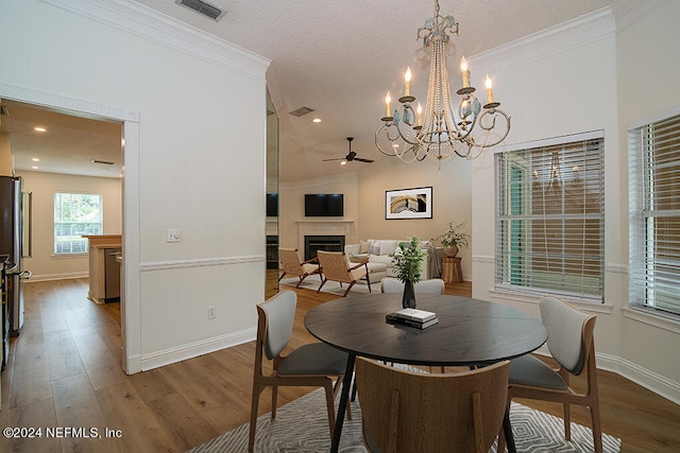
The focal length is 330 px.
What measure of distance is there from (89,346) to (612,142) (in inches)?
200

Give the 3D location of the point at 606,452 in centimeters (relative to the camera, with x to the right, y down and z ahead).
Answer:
(136, 116, 171)

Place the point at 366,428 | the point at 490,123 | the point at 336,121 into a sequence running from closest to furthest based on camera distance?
the point at 366,428
the point at 490,123
the point at 336,121

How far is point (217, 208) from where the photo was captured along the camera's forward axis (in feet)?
10.4

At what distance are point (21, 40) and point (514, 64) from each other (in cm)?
388

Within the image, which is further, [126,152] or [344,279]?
[344,279]

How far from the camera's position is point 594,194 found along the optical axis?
9.26ft

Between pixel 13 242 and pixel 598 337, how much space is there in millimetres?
5789

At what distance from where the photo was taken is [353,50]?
3180 millimetres

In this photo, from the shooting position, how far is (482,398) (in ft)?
3.29

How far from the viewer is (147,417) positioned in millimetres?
2064

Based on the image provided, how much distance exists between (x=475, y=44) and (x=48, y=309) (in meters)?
6.56

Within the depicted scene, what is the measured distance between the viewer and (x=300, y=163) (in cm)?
840

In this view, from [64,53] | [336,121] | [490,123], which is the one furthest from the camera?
[336,121]

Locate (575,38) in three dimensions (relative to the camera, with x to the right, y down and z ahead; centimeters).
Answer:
(199, -159, 282)

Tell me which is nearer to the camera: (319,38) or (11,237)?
(319,38)

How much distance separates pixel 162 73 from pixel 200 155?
0.72m

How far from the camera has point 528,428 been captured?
1938mm

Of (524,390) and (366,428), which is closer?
(366,428)

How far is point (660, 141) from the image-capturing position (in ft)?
7.81

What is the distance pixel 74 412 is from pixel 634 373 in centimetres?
393

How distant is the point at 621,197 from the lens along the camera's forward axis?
266 centimetres

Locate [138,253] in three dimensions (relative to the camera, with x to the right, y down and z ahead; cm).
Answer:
(-164, 22, 271)
